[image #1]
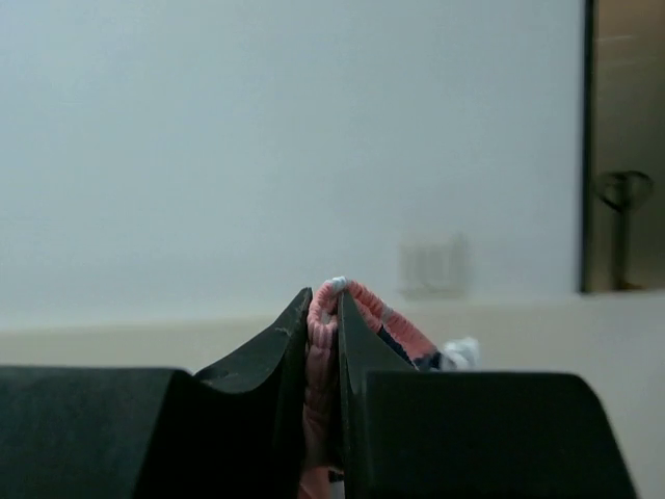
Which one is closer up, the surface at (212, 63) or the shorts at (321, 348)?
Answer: the shorts at (321, 348)
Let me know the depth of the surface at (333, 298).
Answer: 13.4 cm
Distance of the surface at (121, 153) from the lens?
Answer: 58.7 cm
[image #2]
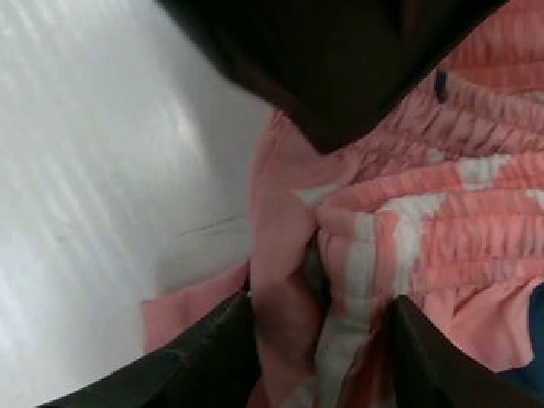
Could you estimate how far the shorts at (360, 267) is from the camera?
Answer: 12.4 cm
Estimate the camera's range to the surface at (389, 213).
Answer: 12.4 cm
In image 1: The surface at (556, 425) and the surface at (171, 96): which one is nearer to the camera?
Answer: the surface at (556, 425)
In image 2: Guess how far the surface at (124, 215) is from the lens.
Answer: 16.0 cm
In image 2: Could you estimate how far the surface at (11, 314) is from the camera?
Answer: 16.0 cm
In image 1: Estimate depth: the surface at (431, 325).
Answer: 54.6 cm
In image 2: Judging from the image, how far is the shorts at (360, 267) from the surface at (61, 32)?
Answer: 9.5 cm
